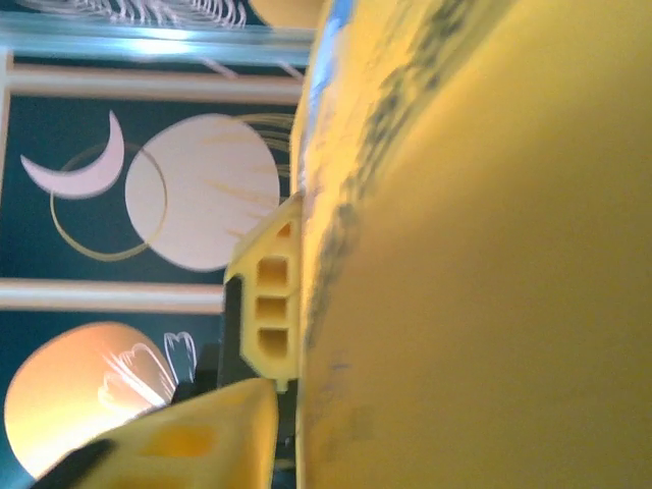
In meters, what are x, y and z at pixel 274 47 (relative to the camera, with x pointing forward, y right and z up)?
(0.649, -0.083, 0.327)

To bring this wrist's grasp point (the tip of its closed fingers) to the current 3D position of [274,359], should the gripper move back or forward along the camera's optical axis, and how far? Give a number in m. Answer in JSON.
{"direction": "forward", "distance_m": 0.035}

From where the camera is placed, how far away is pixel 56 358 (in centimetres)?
61.9

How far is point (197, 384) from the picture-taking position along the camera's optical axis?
16.0 centimetres

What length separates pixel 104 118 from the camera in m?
0.651

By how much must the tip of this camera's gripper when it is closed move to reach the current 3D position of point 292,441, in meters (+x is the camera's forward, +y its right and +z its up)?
(0.036, -0.013, -0.028)

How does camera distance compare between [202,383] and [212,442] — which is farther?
[202,383]

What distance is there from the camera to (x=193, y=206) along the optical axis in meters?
0.649

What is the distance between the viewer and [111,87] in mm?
654

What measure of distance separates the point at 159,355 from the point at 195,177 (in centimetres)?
28.6

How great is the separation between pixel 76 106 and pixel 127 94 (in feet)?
0.277

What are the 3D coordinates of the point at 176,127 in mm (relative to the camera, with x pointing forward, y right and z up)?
(657, -244, 199)

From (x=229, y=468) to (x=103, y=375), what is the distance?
66.4cm

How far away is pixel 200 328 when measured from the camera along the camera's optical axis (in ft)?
2.069

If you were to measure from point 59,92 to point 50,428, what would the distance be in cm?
53.2

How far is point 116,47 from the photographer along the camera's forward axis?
64.3cm

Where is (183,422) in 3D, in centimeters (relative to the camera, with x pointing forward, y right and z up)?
(7.1, -2.5, -3.1)

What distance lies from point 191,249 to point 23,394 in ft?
1.099

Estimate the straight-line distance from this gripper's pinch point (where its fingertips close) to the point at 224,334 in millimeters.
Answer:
48

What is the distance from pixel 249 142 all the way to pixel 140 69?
21.6cm

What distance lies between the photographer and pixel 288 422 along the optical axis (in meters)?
0.129

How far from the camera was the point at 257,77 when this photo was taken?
0.666m

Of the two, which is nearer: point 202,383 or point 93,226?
point 202,383

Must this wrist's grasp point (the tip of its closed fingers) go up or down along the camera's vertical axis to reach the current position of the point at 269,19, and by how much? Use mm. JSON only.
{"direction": "up", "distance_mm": 388}

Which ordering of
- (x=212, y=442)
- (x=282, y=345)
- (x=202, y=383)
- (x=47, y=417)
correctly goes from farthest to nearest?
1. (x=47, y=417)
2. (x=202, y=383)
3. (x=282, y=345)
4. (x=212, y=442)

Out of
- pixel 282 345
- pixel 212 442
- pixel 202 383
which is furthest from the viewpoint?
pixel 202 383
